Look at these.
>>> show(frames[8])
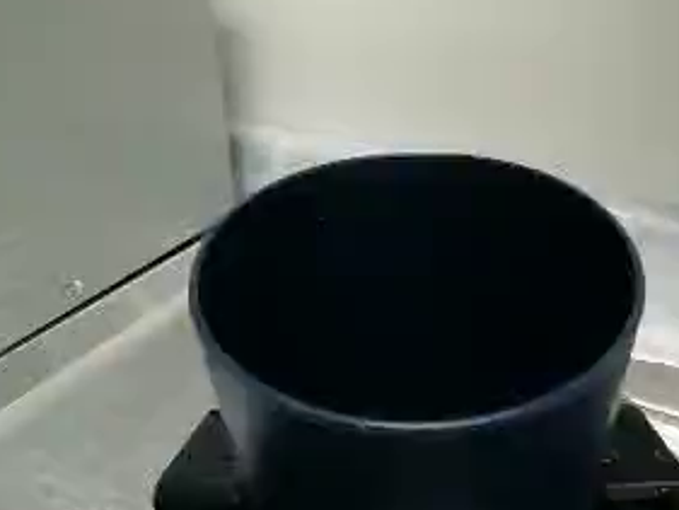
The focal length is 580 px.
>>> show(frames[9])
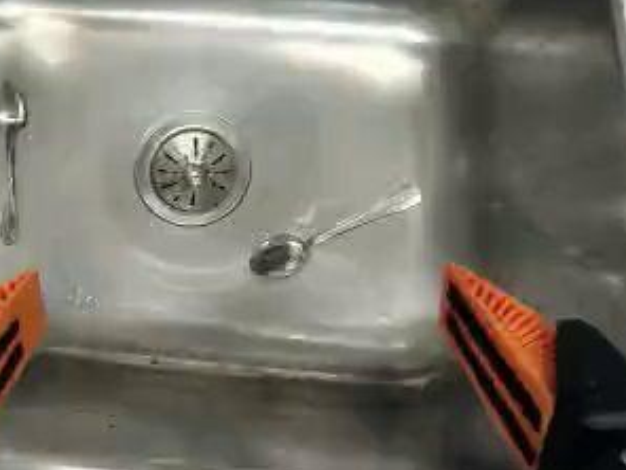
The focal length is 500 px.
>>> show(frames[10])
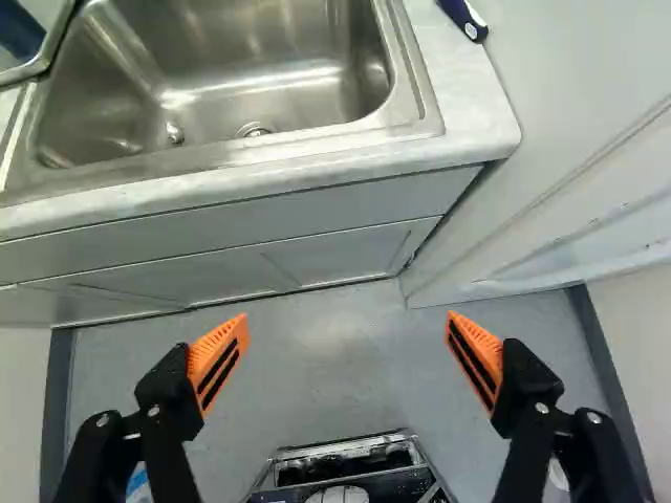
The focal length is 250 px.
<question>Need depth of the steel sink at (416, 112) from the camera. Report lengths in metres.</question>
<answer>Close to 0.320 m.</answer>
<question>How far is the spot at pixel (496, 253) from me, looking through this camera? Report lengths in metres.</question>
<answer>About 0.406 m from the camera.</answer>
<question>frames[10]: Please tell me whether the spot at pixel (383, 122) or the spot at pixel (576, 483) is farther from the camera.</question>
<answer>The spot at pixel (383, 122), it's more distant.</answer>
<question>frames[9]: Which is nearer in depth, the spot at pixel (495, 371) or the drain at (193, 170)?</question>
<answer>The spot at pixel (495, 371) is closer to the camera.</answer>
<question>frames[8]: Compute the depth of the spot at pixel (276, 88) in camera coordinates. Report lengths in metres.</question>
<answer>Estimated at 0.552 m.</answer>
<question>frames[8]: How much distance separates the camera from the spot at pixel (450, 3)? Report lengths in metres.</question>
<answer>That's 0.440 m.</answer>
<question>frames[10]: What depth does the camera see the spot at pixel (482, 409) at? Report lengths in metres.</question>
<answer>0.997 m or so.</answer>
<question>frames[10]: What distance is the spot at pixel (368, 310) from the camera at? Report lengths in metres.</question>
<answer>Roughly 1.112 m.</answer>
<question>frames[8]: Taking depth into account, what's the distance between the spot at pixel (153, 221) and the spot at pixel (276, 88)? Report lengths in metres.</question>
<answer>Close to 0.178 m.</answer>
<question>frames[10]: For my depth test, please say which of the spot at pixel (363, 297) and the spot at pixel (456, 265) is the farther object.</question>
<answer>I'd go with the spot at pixel (363, 297).</answer>
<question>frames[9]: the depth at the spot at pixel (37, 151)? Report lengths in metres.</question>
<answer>I'd say 0.450 m.</answer>
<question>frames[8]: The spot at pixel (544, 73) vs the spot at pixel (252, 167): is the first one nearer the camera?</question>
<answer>Yes</answer>
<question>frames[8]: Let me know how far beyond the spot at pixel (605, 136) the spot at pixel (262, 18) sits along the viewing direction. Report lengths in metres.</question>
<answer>It's 0.107 m farther away.</answer>
